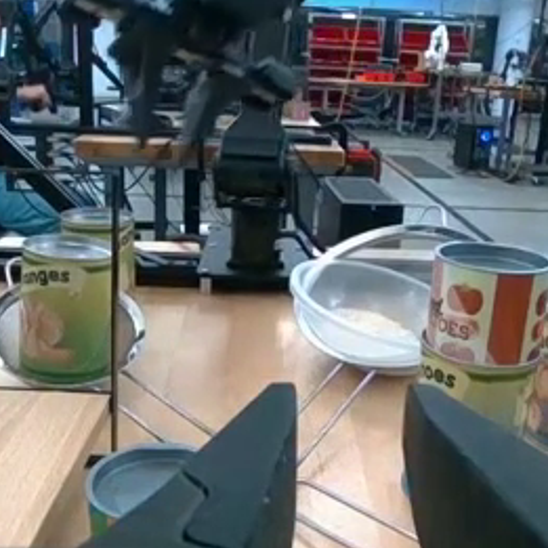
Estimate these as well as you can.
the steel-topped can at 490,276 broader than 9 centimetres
Nope
